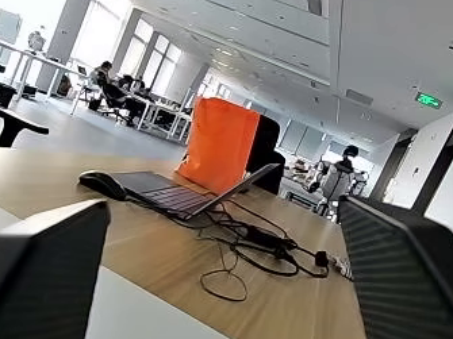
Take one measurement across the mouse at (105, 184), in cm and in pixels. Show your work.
Actual size ≈ 8.8 cm
Edge pixels: (82, 173), (126, 195)
Apparent size = √((126 - 82)² + (195 - 173)²) = 49 px
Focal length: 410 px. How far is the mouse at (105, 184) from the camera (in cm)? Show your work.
Depth = focal length × actual size / apparent size = 410 × 8.8 / 49 = 73.6 cm
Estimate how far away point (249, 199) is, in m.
1.247
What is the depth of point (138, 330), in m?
0.401
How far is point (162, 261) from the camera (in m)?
0.589
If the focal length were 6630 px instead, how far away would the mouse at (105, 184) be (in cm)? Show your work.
Depth = focal length × actual size / apparent size = 6630 × 8.8 / 49 = 1190.7 cm
